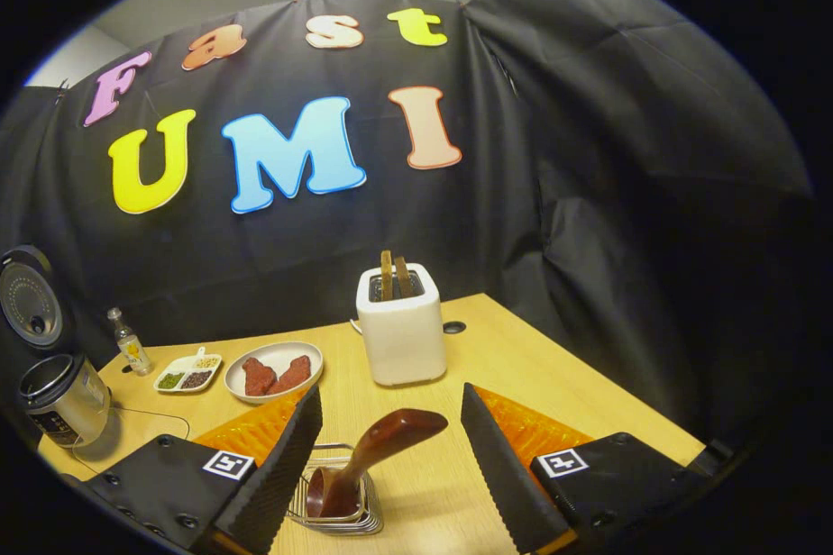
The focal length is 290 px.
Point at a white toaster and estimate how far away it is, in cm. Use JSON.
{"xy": [402, 325], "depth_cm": 37.0}
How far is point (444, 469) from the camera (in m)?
0.234
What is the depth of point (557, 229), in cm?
68.0
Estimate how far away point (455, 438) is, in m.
0.282
